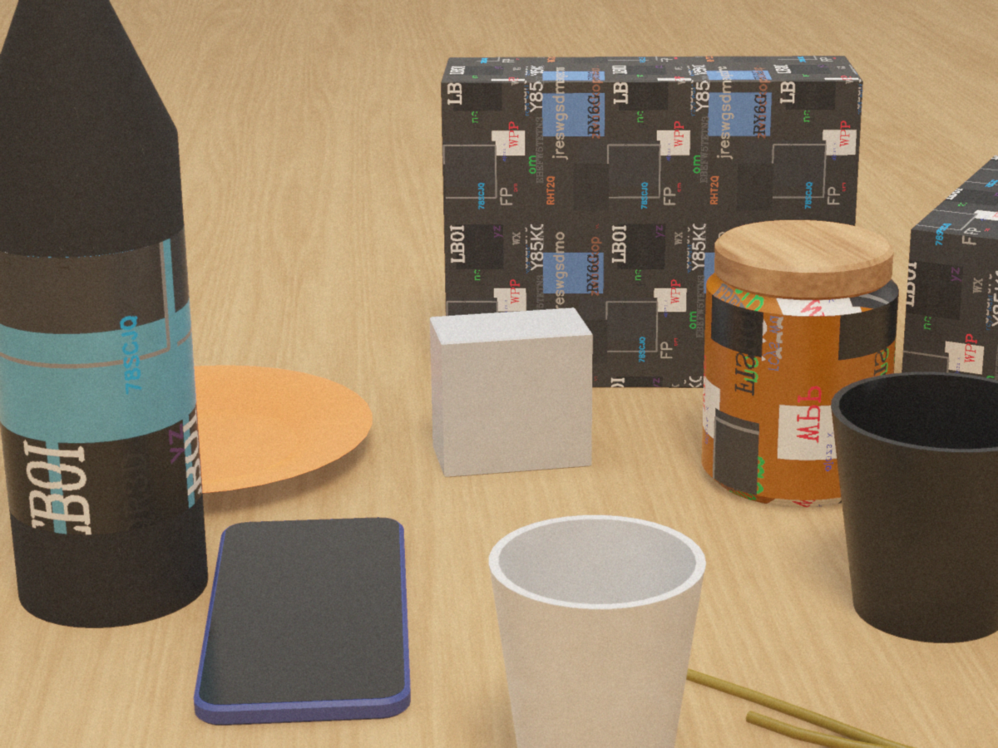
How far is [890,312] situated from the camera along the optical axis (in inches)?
32.97

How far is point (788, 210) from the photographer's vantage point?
963 mm

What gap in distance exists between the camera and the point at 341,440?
90.2 cm

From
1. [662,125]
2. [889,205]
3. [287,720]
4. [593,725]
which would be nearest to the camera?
[593,725]

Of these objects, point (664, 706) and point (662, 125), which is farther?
point (662, 125)

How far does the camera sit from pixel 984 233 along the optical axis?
88.0cm

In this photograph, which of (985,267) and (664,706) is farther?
(985,267)

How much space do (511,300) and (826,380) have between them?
0.684ft

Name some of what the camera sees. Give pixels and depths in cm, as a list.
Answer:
- phone (306, 624): 73.8 cm
- box (633, 187): 96.2 cm

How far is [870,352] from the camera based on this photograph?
0.833 m

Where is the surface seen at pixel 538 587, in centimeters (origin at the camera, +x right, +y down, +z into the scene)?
(1.3, 7.1, 64.8)

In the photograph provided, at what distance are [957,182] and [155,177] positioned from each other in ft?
2.675

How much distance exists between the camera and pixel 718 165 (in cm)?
95.7

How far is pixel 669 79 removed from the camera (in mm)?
945

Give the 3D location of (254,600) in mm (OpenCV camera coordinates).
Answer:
(-95, 88, 757)

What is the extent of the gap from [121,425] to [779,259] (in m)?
0.287

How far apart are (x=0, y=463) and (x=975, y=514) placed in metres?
0.457

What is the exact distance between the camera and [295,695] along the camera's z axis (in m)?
0.687
